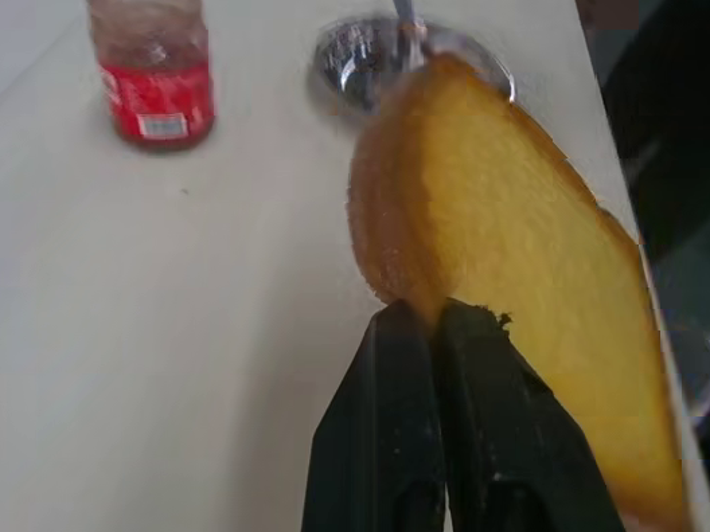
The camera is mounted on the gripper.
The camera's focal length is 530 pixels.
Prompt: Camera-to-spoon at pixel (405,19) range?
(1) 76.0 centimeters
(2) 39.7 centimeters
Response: (2) 39.7 centimeters

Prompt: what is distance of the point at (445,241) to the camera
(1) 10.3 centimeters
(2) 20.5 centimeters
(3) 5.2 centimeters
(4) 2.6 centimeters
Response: (1) 10.3 centimeters

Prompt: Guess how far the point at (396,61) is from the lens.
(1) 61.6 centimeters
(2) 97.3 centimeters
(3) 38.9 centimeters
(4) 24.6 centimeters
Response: (3) 38.9 centimeters

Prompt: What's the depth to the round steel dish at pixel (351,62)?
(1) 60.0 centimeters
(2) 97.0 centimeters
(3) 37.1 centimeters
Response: (3) 37.1 centimeters

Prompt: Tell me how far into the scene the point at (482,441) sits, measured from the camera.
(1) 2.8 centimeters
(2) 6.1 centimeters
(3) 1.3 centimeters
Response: (2) 6.1 centimeters

